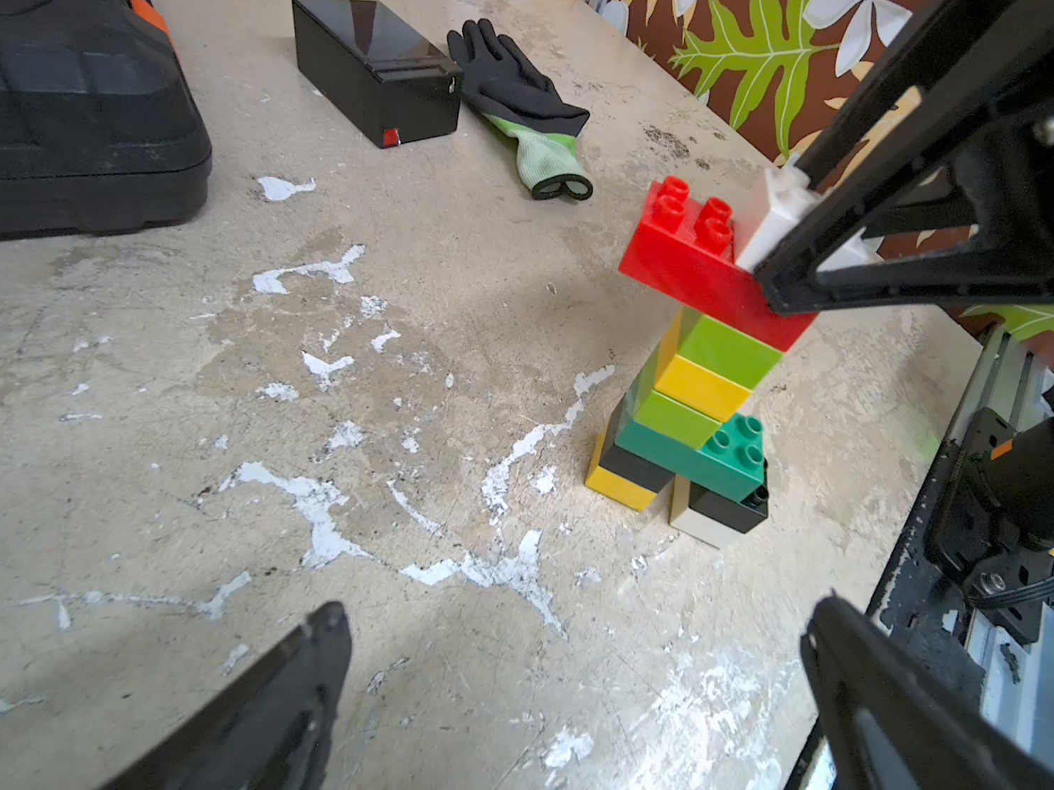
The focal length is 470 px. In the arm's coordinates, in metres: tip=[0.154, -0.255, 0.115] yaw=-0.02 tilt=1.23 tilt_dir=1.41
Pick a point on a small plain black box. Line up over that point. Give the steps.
Small plain black box: pixel (380, 71)
Going straight down, the gripper lands at: (481, 711)
Gap right in the image ≈ -0.123 m
Gap up in the image ≈ 0.309 m
Image right, in the arm's axes = (cos(yaw), sin(yaw)) = (cos(-0.02), sin(-0.02)) = (1.000, -0.020)
Image up, in the arm's axes = (-sin(yaw), cos(yaw)) = (0.020, 1.000)
Move = gap right * image right + gap up * image up = -0.123 * (1.000, -0.020) + 0.309 * (0.020, 1.000) = (-0.117, 0.311) m
Target = tip + move = (0.154, -0.255) + (-0.117, 0.311) = (0.037, 0.056) m
Distance to move = sqrt((-0.117)^2 + 0.311^2) = 0.332 m
Lined up before the move (within 0.02 m)? 0.332 >= 0.02, so no
